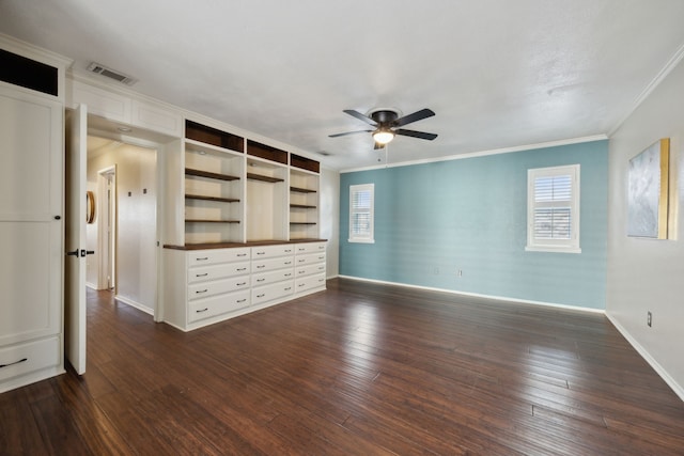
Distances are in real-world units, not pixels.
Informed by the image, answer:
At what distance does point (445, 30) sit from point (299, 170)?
11.7 feet

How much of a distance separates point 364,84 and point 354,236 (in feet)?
13.9

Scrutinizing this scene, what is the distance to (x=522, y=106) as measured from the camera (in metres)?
3.07

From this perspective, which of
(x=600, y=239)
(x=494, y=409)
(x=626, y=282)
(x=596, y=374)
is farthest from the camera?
(x=600, y=239)

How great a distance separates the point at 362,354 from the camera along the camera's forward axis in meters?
2.70

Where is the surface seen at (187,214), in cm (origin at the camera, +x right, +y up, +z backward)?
(-211, 19, -381)

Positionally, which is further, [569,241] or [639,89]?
[569,241]

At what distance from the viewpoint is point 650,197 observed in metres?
2.52

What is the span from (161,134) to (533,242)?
18.1ft

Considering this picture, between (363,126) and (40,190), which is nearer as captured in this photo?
(40,190)

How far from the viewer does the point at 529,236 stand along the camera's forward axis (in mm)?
4535

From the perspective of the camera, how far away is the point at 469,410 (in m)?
1.89

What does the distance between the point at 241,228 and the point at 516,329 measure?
12.7ft

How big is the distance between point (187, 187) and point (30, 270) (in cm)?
190

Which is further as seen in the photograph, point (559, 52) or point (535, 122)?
point (535, 122)

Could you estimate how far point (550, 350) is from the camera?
9.25 ft

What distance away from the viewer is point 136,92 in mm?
2857

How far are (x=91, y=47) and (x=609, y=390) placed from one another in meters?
4.78

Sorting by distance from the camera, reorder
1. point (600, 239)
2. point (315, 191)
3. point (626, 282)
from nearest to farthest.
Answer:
1. point (626, 282)
2. point (600, 239)
3. point (315, 191)

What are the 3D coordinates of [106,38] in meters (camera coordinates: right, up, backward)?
(-1.73, 1.39, -2.05)

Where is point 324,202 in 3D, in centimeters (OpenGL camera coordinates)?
(-40, 58, -629)

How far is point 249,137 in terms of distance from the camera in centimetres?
415

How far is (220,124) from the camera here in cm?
374
